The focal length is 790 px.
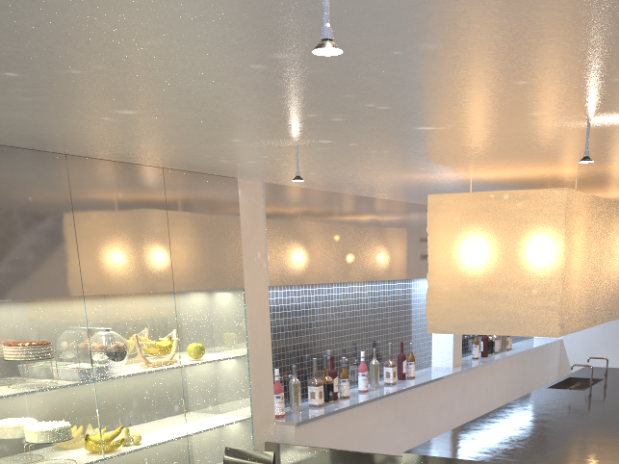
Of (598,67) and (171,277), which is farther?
(171,277)

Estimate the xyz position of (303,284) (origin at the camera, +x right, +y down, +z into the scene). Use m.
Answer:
(-0.03, 0.20, 3.35)

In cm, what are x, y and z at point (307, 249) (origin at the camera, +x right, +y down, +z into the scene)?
(-1, 7, 314)

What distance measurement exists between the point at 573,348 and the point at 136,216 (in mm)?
4333

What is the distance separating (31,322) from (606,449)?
1.78m

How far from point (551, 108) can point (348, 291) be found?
7.01ft

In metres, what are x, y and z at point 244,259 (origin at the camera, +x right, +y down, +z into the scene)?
(-0.22, 0.09, 2.81)

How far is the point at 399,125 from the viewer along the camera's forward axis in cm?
177

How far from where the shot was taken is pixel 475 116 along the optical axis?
1659 mm

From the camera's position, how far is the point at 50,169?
2.16m

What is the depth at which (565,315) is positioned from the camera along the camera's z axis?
2.46 m

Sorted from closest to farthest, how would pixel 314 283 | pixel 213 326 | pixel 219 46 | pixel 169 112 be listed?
pixel 219 46 < pixel 169 112 < pixel 213 326 < pixel 314 283

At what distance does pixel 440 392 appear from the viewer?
4.00 m

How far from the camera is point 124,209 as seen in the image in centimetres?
236

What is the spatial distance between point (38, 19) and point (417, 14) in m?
0.42

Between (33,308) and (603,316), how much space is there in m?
1.93

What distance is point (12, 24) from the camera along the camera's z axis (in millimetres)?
1081

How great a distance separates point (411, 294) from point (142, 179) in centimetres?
206

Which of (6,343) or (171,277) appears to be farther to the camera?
(171,277)

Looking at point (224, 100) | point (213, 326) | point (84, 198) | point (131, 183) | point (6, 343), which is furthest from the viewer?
point (213, 326)

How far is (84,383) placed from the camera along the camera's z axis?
7.08ft

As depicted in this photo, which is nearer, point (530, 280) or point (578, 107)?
point (578, 107)

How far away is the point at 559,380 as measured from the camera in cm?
411
